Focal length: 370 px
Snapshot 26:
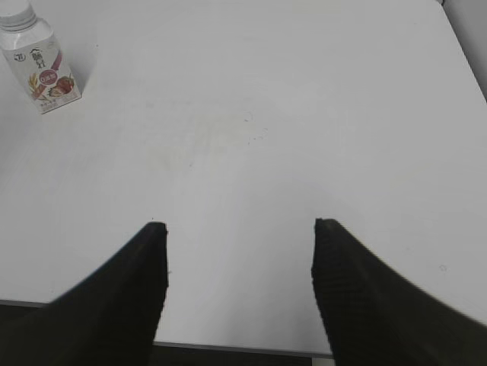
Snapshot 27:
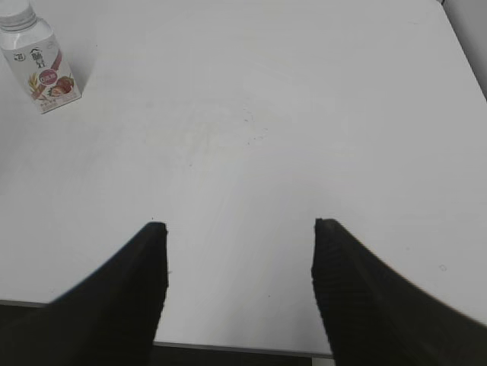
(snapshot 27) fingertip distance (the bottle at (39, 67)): 38.0 cm
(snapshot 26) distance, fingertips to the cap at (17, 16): 37.1 cm
